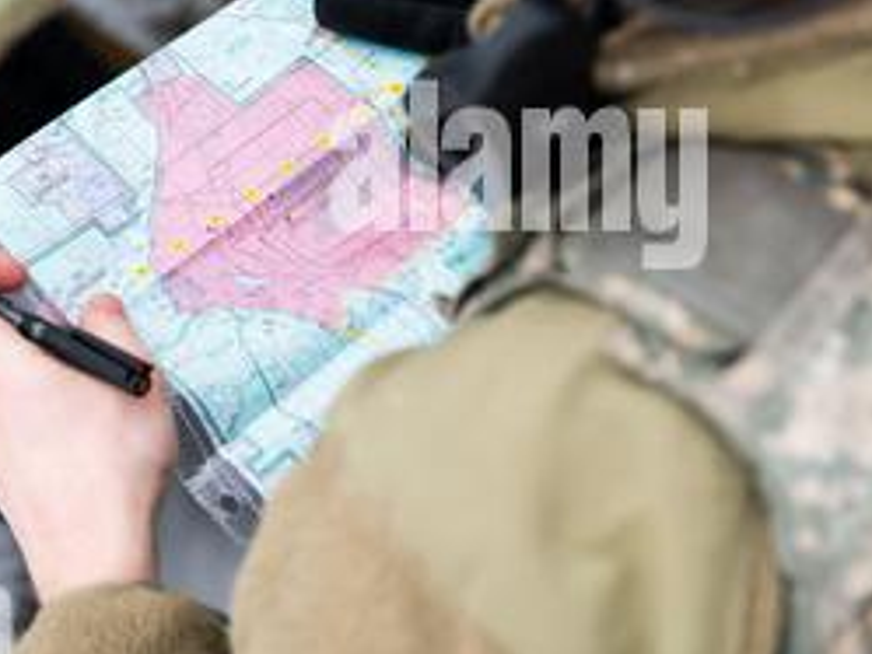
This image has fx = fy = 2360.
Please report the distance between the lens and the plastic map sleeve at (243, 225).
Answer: 1130 mm
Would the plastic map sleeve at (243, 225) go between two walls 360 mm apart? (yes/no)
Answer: yes
